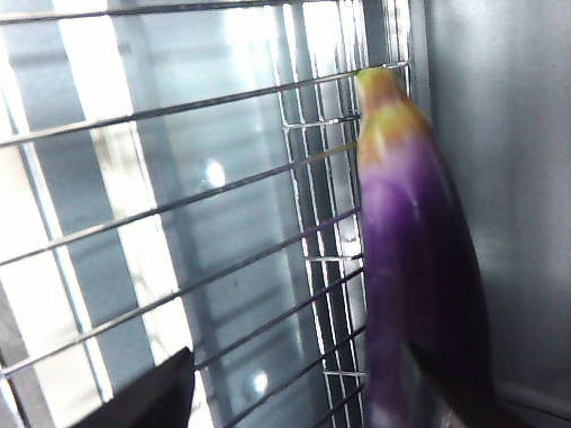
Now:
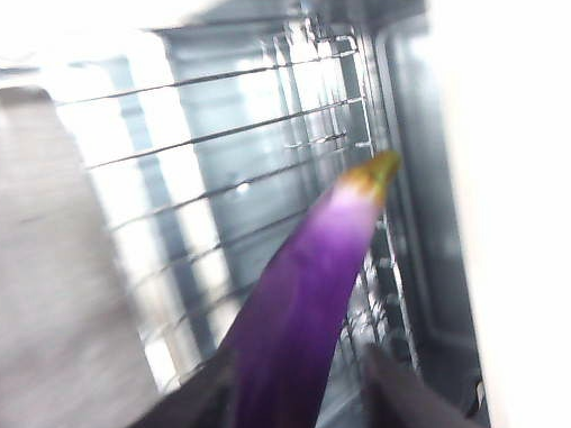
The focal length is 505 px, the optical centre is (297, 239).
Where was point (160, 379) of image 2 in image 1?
out of view
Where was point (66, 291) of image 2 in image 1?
out of view
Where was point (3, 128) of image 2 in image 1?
out of view
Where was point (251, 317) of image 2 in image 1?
moved
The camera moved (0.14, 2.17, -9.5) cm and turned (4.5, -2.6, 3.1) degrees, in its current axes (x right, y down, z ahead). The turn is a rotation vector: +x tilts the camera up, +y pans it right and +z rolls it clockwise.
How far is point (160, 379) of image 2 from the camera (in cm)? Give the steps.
In image 1: out of view, so can't triangulate
Estimated depth ≈ 28.4 cm
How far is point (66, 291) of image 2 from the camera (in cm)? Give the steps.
In image 1: out of view, so can't triangulate
Estimated depth ≈ 24.9 cm
